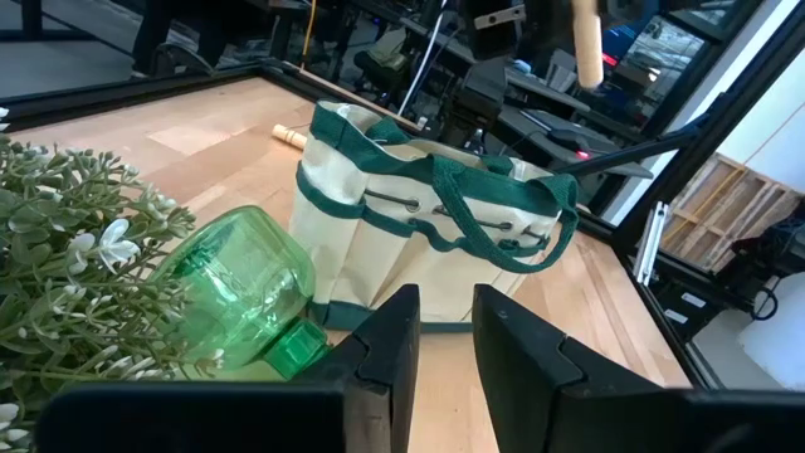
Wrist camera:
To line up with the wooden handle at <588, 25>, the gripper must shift right.
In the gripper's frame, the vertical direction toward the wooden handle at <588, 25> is up.
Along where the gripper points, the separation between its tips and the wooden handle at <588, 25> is 221 mm.
